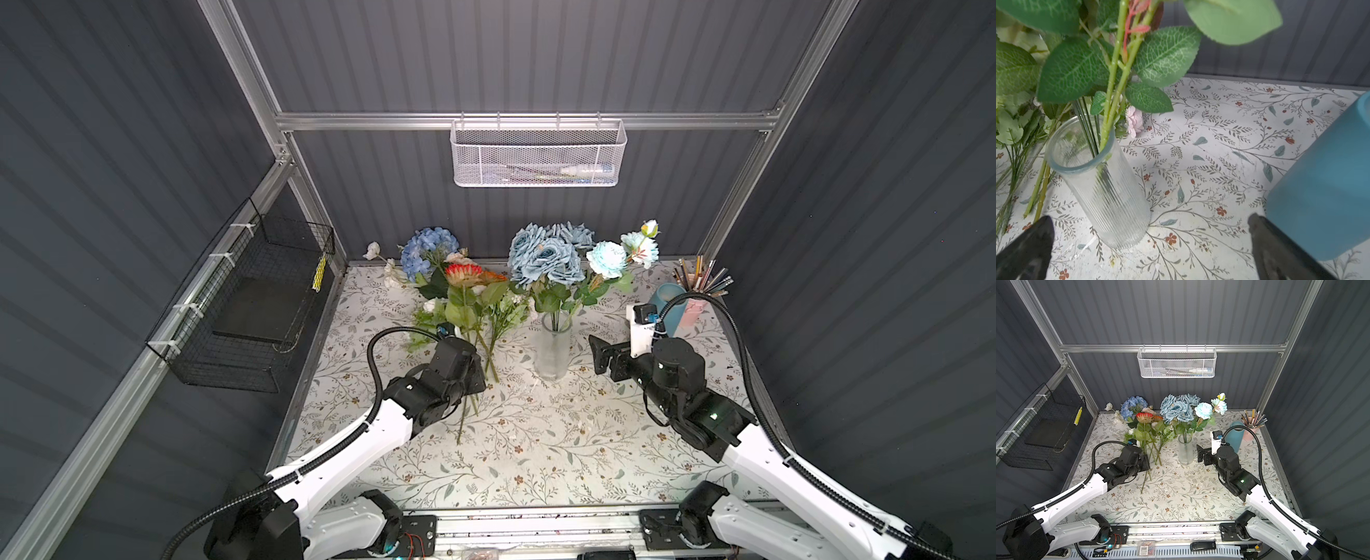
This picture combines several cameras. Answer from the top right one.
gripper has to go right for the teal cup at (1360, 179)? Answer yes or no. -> Yes
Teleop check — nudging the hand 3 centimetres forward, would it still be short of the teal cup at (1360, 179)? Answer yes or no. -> Yes
